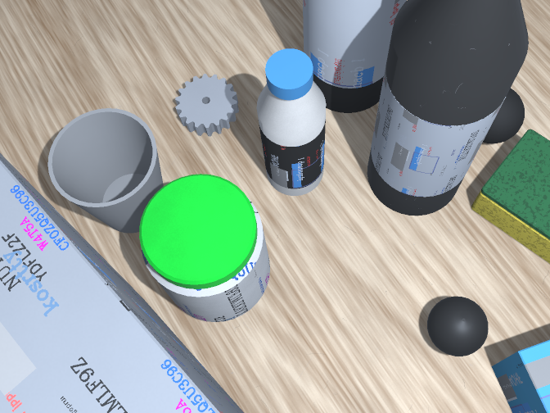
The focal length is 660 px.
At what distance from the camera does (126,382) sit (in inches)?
7.84

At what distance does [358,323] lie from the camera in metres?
0.503

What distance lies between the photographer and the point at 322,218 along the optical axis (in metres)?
0.536

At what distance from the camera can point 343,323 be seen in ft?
1.653

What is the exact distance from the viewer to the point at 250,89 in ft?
1.918

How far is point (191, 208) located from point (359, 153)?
18.2 cm

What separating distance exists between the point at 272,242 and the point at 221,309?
8.4cm

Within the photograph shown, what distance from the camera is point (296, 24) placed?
1.993 feet

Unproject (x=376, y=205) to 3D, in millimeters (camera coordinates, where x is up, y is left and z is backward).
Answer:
(1, -82, -538)

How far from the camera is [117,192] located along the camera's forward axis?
0.550 m

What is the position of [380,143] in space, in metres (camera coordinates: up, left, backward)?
(0.044, -0.075, -0.469)

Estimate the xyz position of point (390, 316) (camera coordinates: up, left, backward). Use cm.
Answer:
(-8.4, -8.8, -50.4)

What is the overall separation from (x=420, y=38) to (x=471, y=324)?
0.683ft

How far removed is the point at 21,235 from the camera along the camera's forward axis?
0.717 feet

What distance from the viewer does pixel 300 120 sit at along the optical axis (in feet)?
1.438

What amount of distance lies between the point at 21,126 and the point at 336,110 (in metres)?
0.276

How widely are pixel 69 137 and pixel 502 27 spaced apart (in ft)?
1.012

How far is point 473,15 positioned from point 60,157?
11.94 inches
